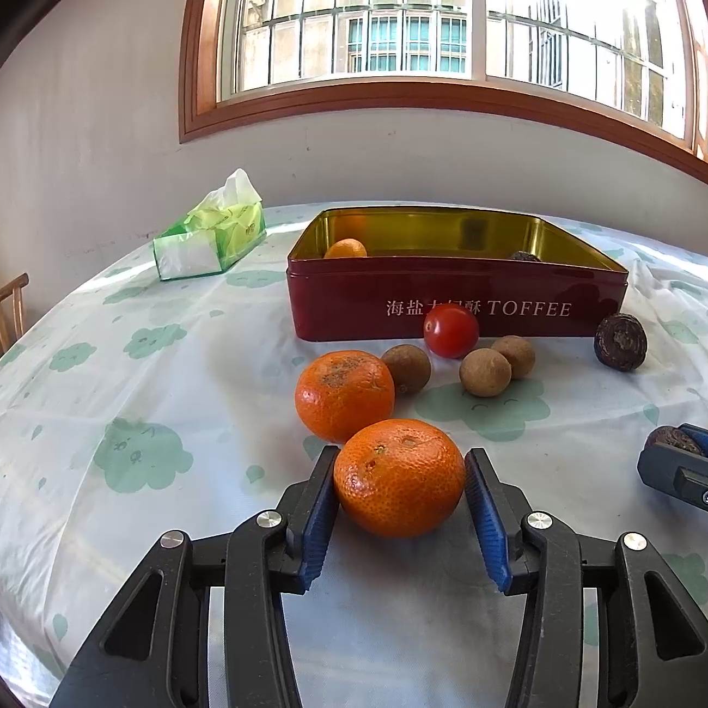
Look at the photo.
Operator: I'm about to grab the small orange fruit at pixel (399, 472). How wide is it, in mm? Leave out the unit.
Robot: 40
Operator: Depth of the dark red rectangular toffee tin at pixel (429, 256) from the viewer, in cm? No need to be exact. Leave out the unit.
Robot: 18
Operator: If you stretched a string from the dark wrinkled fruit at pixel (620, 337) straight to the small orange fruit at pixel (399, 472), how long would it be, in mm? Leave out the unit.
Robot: 169
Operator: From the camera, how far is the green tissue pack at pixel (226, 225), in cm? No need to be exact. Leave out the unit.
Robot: 30
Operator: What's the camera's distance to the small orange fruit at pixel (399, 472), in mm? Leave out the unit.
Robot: 90
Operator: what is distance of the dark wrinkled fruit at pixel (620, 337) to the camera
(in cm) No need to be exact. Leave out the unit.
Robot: 18
